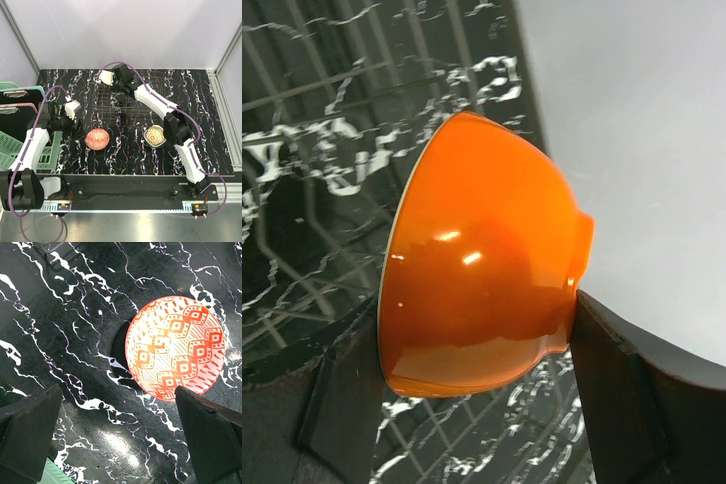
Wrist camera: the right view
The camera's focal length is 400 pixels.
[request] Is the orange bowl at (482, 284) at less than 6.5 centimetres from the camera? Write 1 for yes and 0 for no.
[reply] 0
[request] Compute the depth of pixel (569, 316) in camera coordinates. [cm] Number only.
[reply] 12.9
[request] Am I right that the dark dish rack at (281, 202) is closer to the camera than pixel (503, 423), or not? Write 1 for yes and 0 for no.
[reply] 1
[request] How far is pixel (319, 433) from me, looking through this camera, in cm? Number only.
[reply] 7.7
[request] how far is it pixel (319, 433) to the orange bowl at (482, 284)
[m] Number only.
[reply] 0.053
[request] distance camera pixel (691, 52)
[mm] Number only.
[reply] 276
